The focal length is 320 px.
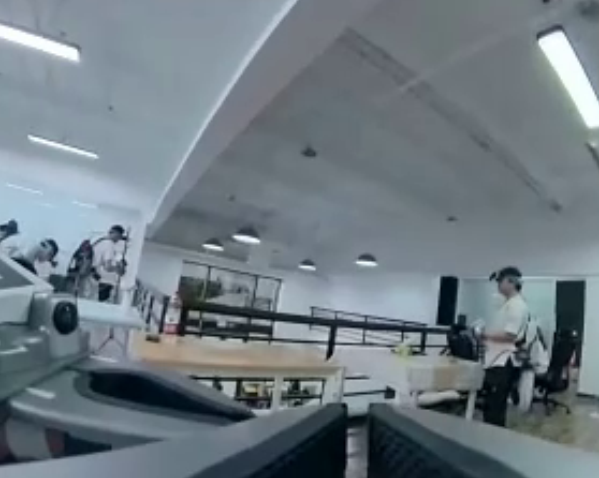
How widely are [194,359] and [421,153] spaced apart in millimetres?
3698

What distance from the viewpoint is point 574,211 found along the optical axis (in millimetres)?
4369

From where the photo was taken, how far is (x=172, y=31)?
113.11 inches

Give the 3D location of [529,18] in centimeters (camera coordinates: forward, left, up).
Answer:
(181.1, -168.2, 173.6)

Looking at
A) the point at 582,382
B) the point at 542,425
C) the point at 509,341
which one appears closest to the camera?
the point at 509,341

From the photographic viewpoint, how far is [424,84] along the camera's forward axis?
2885 millimetres

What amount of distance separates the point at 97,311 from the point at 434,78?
370.4cm

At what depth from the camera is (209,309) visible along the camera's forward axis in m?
2.49

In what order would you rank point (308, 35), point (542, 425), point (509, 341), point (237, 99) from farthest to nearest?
point (542, 425) → point (509, 341) → point (237, 99) → point (308, 35)

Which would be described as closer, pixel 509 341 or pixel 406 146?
pixel 509 341

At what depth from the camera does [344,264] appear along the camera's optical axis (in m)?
5.68

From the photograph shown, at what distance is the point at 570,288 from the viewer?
4.38 m

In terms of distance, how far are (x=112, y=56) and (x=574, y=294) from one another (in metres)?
7.58

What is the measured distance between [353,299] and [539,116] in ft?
12.92

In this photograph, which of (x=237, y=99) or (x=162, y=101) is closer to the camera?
(x=237, y=99)

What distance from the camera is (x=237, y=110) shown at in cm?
183.2

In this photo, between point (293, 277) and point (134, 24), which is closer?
point (134, 24)

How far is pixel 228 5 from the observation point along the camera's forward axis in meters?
2.48

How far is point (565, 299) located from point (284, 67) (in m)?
5.84

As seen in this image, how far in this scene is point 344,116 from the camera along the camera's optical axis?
3680 millimetres

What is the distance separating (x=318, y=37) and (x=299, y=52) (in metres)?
0.13

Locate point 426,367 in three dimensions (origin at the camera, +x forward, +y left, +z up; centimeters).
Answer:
(222.3, -94.0, -98.8)

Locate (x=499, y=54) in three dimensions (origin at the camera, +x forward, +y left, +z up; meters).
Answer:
(2.258, -1.673, 1.640)
